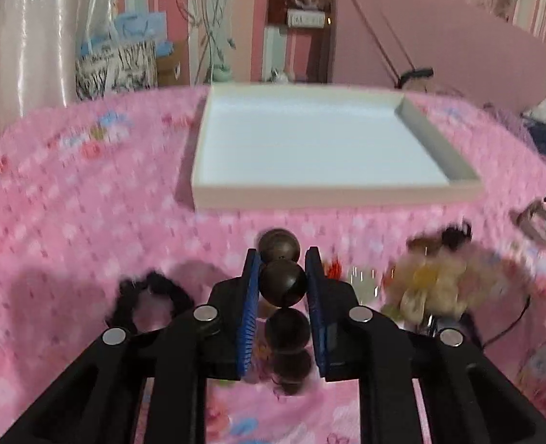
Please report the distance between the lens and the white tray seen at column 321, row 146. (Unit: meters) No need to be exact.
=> approximately 0.37 meters
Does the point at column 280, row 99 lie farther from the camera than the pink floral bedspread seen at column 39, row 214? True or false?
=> true
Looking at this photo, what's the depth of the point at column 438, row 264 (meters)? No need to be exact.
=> approximately 0.20 meters
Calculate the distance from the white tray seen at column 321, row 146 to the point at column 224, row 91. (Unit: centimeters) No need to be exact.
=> approximately 17 centimeters
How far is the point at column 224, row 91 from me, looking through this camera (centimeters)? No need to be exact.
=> approximately 40 centimeters
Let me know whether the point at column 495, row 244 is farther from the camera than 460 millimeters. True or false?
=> false
